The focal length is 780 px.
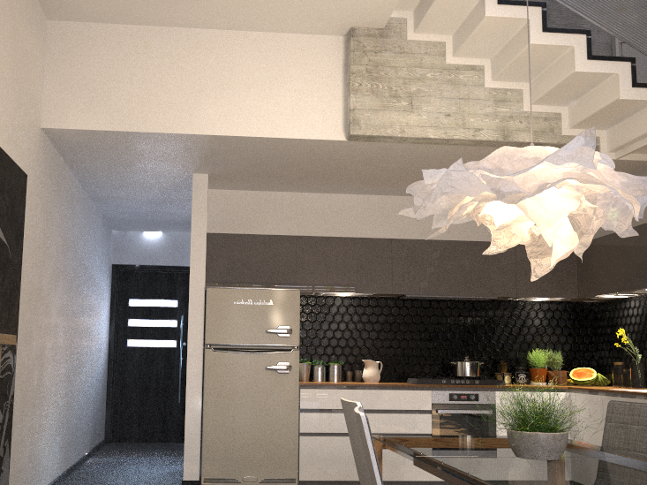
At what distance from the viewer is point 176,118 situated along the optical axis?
5730mm

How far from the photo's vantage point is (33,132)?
17.6ft

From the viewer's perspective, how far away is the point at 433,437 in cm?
395

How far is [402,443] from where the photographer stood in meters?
3.62

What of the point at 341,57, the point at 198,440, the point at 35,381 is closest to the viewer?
the point at 35,381

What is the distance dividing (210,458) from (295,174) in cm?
256

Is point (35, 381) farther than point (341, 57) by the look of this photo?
No

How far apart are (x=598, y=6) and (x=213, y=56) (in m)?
2.68

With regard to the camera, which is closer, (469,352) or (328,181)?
(328,181)

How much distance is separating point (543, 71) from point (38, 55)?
3599 millimetres

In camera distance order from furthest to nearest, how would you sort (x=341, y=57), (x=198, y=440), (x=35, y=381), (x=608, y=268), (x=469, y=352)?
(x=469, y=352), (x=608, y=268), (x=198, y=440), (x=341, y=57), (x=35, y=381)

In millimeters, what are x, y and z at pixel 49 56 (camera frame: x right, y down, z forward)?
(-2011, -1370, 5655)

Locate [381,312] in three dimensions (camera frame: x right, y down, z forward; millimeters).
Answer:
(565, 681, 7664)

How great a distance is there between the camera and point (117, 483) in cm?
666

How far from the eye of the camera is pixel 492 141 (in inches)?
233

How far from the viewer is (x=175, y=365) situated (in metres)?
10.1

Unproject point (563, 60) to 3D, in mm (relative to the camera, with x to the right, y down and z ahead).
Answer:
(1621, -1231, 5419)

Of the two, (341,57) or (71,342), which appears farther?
(71,342)

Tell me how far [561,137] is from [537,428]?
3351mm

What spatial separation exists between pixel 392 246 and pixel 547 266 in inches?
163

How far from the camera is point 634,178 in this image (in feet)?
10.8

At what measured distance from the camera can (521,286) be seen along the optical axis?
7.56 meters

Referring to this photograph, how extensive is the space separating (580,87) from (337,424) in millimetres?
3390
